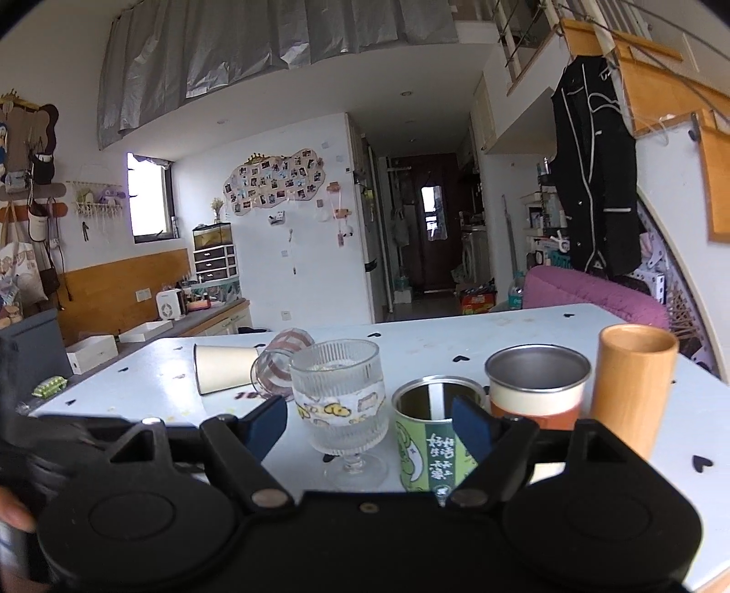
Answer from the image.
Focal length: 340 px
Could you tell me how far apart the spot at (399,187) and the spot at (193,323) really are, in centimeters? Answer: approx. 329.5 cm
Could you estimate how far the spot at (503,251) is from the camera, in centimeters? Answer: approx. 242.2 cm
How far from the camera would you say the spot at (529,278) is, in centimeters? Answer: approx. 115.3 cm
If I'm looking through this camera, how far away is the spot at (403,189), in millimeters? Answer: approx. 4361 mm
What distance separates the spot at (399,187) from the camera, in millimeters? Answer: approx. 4357 mm
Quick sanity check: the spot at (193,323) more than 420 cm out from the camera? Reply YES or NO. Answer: NO
